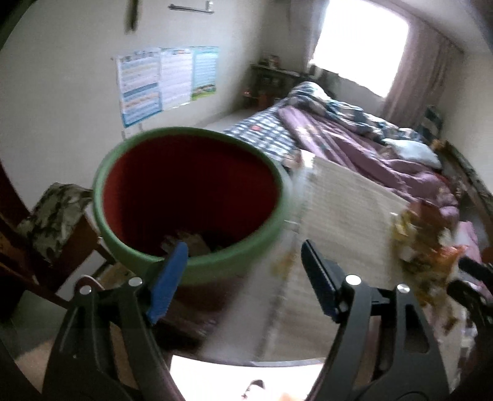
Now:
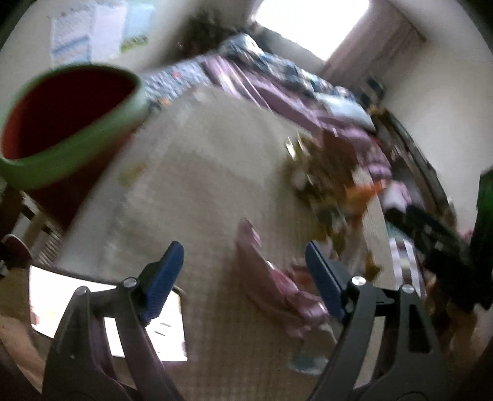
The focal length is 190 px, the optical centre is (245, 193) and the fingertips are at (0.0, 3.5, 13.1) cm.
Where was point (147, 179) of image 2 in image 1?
[296, 270]
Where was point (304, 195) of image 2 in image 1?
[409, 266]
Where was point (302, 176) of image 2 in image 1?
[409, 251]
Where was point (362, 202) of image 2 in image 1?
[449, 267]
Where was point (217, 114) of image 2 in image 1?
[334, 189]
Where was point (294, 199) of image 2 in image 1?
[402, 271]
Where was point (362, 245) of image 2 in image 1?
[447, 302]
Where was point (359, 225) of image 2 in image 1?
[445, 285]
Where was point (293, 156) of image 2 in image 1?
[400, 231]
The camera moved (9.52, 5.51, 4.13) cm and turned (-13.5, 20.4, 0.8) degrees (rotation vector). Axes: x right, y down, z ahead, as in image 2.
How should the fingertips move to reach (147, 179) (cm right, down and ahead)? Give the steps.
Match in image 1: (296, 270)
Lens distortion: too large to triangulate
Depth by eye: about 19.8 cm
Right of the camera: about -11.3 cm
Down from the camera: about -1.6 cm
Offset = (right, down, depth) - fingertips = (-11.3, -1.6, 19.8) - (0.0, 3.5, 13.1) = (-11.3, -5.1, 6.7) cm
Would closing now pinch that exact spot? no
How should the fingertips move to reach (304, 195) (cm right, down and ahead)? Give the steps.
Match in image 1: (409, 266)
Lens distortion: too large to triangulate
Depth by eye: about 27.6 cm
Right of the camera: about 8.8 cm
Down from the camera: about 0.3 cm
Offset = (right, down, depth) - fingertips = (8.8, 0.3, 27.6) - (0.0, 3.5, 13.1) = (8.8, -3.2, 14.5) cm
Would closing now pinch that exact spot? no
